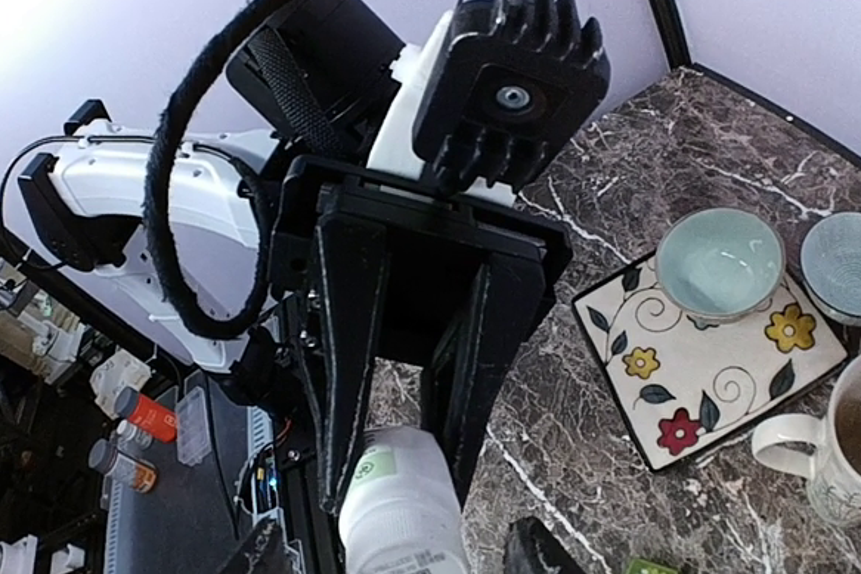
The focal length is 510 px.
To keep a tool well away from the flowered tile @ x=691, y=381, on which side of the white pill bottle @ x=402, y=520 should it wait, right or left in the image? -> left
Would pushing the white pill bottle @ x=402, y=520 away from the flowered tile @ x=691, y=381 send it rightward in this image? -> no
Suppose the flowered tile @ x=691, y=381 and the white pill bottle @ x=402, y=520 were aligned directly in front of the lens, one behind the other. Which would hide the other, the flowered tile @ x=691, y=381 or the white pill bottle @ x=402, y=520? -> the white pill bottle
